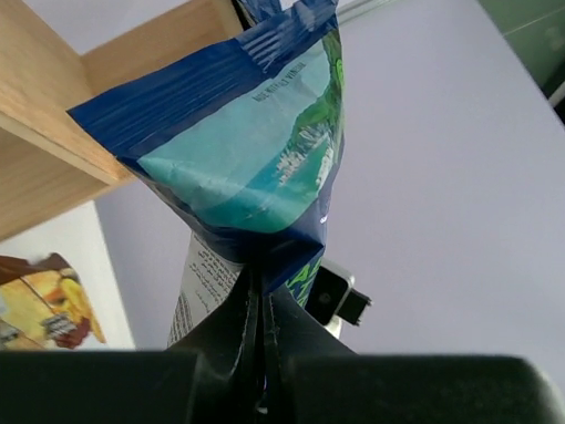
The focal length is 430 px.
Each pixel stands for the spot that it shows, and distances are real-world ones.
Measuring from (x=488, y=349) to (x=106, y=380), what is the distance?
0.886 metres

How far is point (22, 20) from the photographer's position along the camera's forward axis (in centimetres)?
46.4

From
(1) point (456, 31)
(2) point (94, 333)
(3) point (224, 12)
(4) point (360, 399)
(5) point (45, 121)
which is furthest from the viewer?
(1) point (456, 31)

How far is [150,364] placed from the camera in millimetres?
33

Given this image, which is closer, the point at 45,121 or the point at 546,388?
the point at 546,388

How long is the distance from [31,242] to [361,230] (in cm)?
59.7

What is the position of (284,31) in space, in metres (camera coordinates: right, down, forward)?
(0.000, -0.055, 0.134)

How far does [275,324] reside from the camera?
0.307 ft

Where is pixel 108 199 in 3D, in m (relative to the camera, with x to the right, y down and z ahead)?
(-0.406, -0.028, 0.991)

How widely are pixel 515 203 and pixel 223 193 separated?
894 mm

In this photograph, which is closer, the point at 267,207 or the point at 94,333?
the point at 267,207

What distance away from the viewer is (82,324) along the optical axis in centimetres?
55.8

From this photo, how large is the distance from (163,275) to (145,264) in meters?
0.050

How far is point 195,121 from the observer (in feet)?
0.326

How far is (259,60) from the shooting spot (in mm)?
120

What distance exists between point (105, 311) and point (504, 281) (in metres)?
0.746

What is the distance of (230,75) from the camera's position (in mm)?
112

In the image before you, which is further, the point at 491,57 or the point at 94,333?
the point at 491,57

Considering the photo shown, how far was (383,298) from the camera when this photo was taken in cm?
84.5

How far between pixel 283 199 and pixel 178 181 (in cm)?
2.5

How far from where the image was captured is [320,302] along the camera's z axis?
317mm

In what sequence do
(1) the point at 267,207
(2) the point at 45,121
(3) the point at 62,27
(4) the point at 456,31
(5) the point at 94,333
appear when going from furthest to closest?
(4) the point at 456,31, (3) the point at 62,27, (5) the point at 94,333, (2) the point at 45,121, (1) the point at 267,207

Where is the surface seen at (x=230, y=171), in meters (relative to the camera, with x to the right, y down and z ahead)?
(-0.012, -0.009, 0.098)
